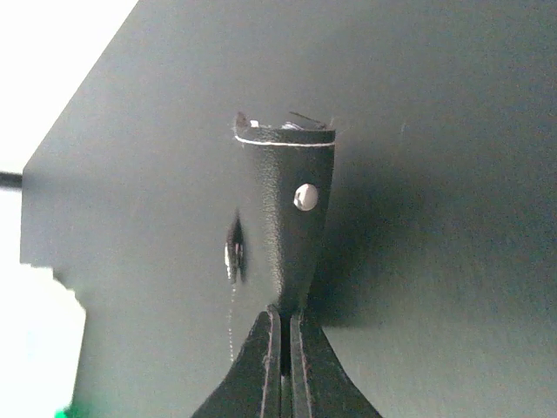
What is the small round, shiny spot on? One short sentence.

It is on the black, tapered object.

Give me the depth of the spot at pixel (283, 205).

approximately 83mm

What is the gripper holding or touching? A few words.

A black, tapered object

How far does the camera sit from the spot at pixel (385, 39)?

approximately 146mm

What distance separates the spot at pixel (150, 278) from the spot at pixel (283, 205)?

approximately 217mm

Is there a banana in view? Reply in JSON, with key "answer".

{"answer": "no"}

